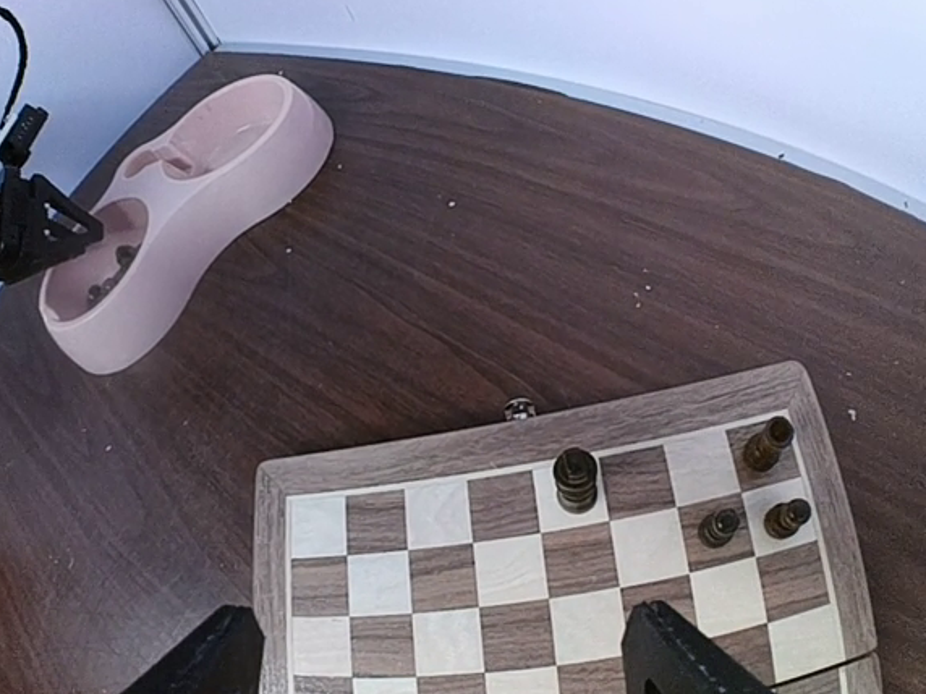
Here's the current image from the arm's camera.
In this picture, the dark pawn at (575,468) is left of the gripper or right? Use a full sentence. The side of the gripper that the dark pawn at (575,468) is on is the right.
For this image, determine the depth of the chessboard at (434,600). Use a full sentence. In this image, the depth of the chessboard at (434,600) is roughly 0.226 m.
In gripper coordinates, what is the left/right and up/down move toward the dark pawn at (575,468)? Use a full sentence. To line the gripper up with the dark pawn at (575,468) in its own frame, it should move 0.048 m right and 0.027 m down.
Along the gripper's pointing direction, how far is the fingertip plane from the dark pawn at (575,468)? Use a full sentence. For the fingertips to be even with the dark pawn at (575,468), the arm must advance 0.092 m.
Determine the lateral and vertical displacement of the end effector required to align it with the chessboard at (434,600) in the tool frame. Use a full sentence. The alignment correction needed for the chessboard at (434,600) in the end effector's frame is 0.002 m left and 0.107 m down.
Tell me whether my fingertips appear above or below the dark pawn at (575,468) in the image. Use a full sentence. In the image, the fingertips are below the dark pawn at (575,468).
